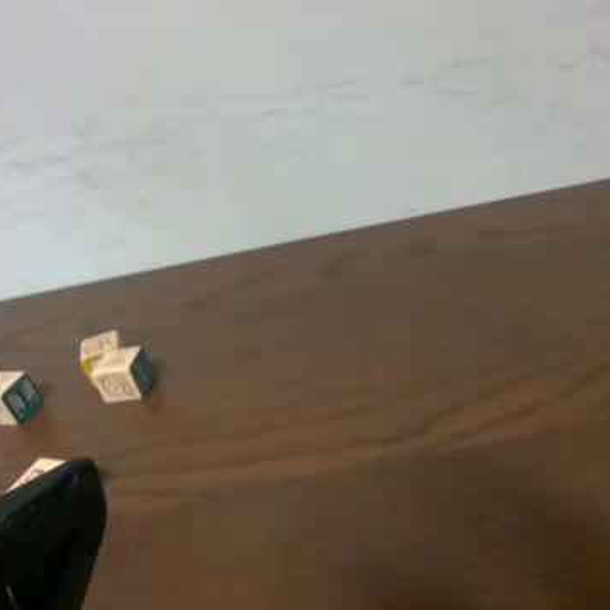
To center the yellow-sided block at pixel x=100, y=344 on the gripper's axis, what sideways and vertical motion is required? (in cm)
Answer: You'd move 21.0 cm to the left and 13.9 cm down.
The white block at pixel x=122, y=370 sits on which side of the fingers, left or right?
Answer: I'd say left.
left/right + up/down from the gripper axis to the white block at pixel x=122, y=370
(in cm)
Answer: The in-plane displacement from the gripper axis to the white block at pixel x=122, y=370 amounts to 17.7 cm to the left and 13.9 cm down.
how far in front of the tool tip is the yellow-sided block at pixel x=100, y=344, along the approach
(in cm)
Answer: 30.7 cm from the fingertips.
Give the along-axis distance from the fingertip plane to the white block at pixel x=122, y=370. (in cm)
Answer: Close to 26.8 cm.
